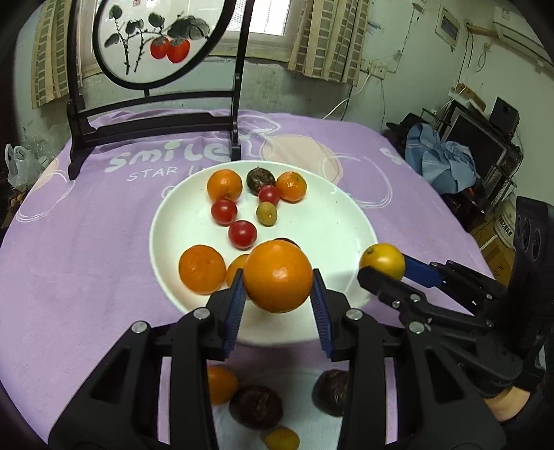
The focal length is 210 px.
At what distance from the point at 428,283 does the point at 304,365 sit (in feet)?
0.420

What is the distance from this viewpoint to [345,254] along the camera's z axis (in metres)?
0.244

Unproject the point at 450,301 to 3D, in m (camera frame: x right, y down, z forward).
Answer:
(0.249, 0.117, 0.213)

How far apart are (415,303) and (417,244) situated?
225mm

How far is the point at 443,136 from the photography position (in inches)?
41.26

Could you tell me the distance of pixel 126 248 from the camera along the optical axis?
19.7 cm

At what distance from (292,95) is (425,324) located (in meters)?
1.075

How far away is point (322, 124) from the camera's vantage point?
1.634ft

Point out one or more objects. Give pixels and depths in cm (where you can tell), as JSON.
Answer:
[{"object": "dark fruit", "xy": [260, 180], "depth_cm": 28.2}, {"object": "small green fruit", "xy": [266, 214], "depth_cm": 24.4}, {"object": "framed round screen", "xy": [163, 45]}, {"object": "small yellow fruit", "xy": [281, 439]}, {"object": "purple-clothed worktop", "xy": [87, 249]}, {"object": "orange", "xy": [278, 275], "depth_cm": 9.1}]

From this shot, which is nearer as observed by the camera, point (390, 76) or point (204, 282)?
point (204, 282)

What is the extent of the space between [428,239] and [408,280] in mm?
121

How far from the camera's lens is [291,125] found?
45.4cm

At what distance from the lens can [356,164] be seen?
387mm

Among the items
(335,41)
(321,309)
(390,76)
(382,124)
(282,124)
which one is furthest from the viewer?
(382,124)

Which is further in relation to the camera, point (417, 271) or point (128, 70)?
point (128, 70)

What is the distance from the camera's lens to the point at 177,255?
20.1cm

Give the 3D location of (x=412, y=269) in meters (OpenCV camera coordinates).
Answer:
(0.112, 0.041, 0.147)

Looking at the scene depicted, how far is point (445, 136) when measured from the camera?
102.8 centimetres
